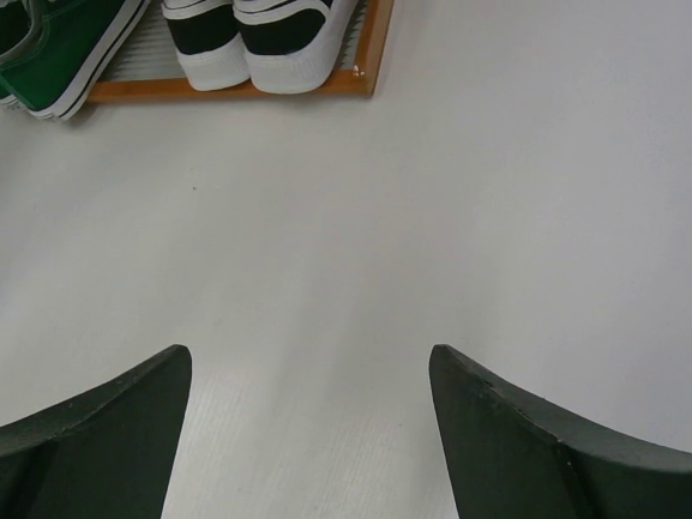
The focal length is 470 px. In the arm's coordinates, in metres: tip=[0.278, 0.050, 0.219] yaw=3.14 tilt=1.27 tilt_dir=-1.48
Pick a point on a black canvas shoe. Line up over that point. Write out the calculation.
Black canvas shoe: pixel (293, 36)
Where the gripper would land: (393, 424)
Error right in the image ≈ -0.052 m
Error up in the image ≈ 0.292 m
Image right, in the arm's axes = (cos(yaw), sin(yaw)) = (cos(3.14), sin(3.14)) = (-1.000, 0.002)
Image up, in the arm's axes = (-sin(yaw), cos(yaw)) = (-0.002, -1.000)
Move = error right × image right + error up × image up = -0.052 × (-1.000, 0.002) + 0.292 × (-0.002, -1.000) = (0.051, -0.292) m
New position = tip + move = (0.278, 0.050) + (0.051, -0.292) = (0.329, -0.242) m
Length of the move = √(0.051² + (-0.292)²) = 0.296 m
Lined up before moving (within 0.02 m)? 0.296 ≥ 0.02, so no
